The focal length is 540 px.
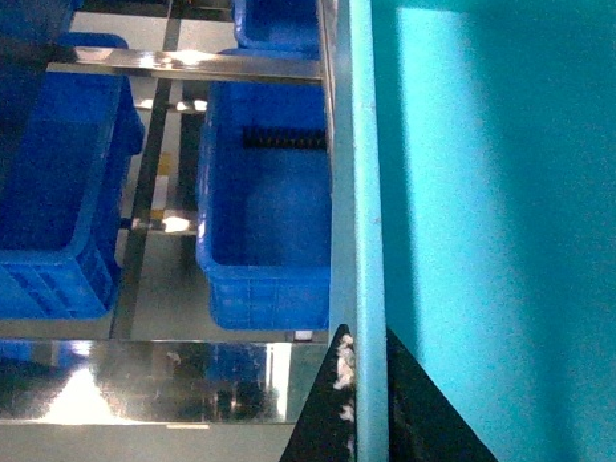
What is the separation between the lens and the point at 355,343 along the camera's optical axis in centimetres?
8.2

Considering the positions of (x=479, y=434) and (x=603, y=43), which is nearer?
(x=479, y=434)

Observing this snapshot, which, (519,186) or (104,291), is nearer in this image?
(519,186)

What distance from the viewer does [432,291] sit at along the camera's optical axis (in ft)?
0.590

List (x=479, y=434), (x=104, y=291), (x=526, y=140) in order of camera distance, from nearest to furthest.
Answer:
1. (x=479, y=434)
2. (x=526, y=140)
3. (x=104, y=291)

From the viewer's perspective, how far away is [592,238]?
0.199m

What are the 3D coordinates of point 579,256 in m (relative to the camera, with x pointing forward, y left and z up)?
(0.196, -0.100, -0.009)

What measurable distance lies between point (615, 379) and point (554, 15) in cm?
14.2

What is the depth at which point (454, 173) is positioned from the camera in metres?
0.195

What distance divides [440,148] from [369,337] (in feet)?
0.441

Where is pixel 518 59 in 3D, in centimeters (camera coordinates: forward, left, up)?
(21.5, -8.5, 7.0)

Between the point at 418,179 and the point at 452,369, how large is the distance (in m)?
0.067

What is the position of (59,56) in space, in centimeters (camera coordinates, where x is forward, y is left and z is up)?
(40.2, 18.7, 13.2)

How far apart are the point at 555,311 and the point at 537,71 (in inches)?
3.85

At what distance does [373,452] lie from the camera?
72 millimetres

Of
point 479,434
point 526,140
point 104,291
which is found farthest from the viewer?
point 104,291

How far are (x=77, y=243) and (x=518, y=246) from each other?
47.6cm

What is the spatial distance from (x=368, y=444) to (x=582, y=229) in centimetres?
16.2

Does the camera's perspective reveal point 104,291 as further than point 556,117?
Yes

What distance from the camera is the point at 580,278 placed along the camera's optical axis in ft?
0.632

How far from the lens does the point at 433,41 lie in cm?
21.1

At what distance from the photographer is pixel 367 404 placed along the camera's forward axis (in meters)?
0.074

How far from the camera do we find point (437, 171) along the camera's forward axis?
0.195 meters
